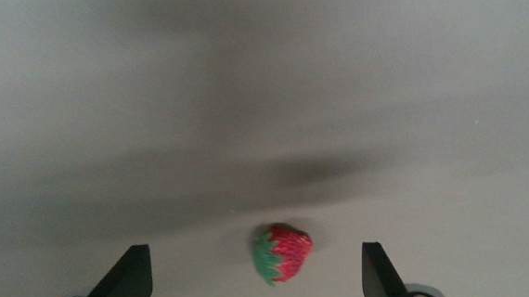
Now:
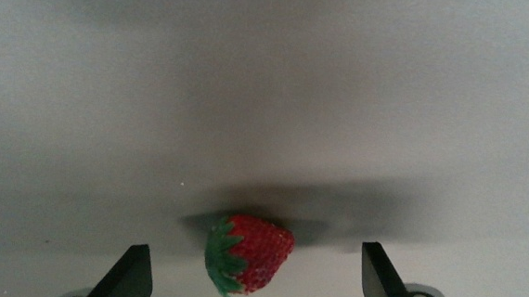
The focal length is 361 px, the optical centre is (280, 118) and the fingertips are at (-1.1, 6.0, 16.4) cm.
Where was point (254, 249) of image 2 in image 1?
[287, 249]
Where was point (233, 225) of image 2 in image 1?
[271, 234]
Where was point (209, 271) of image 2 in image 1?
[256, 266]
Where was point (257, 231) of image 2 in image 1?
[288, 237]
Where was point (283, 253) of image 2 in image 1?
[306, 251]
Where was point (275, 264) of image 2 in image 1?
[301, 258]
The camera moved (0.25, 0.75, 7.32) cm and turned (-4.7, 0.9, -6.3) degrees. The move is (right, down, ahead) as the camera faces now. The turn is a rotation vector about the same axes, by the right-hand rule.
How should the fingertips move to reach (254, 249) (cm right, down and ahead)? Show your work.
Same point in image 1: (287, 249)
Lens distortion: small
Corrected for the turn = (287, 249) rotated by (4.7, -0.9, 6.3) degrees = (269, 216)
Parallax in y = 216 - 249 = -33 px
Pixels from centre = 216 - 118 = 98 px
Depth = (focal length · move down - pixels from centre · move ahead) / parallax = (361 · 0.75 - 98 · 7.32) / (-33) = (270.75 - 717.36) / (-33) = -446.61 / (-33) = 13.5 cm
Right of the camera = (x - centre x) · depth / focal length = (254 - 280) · 13.5 / 361 = -1.0 cm
Down from the camera = (y - centre y) · depth / focal length = (249 - 118) · 13.5 / 361 = 4.9 cm
Offset = (right, down, depth) - fingertips = (-1.0, 4.9, 13.5) - (-1.1, 6.0, 16.4) = (0.1, -1.1, -2.9) cm
Is that point where the fingertips would close? maybe
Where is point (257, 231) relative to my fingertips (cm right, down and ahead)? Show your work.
Same point in image 1: (288, 237)
Lens distortion: small
Corrected for the turn = (288, 237) rotated by (4.7, -0.9, 6.3) degrees = (271, 205)
Parallax in y = 205 - 231 = -26 px
Pixels from centre = 205 - 118 = 87 px
Depth = (focal length · move down - pixels from centre · move ahead) / parallax = (361 · 0.75 - 87 · 7.32) / (-26) = (270.75 - 636.84) / (-26) = -366.09 / (-26) = 14.1 cm
Right of the camera = (x - centre x) · depth / focal length = (257 - 280) · 14.1 / 361 = -0.9 cm
Down from the camera = (y - centre y) · depth / focal length = (231 - 118) · 14.1 / 361 = 4.4 cm
Offset = (right, down, depth) - fingertips = (-0.9, 4.4, 14.1) - (-1.1, 6.0, 16.4) = (0.2, -1.6, -2.3) cm
Is that point where the fingertips would close? maybe
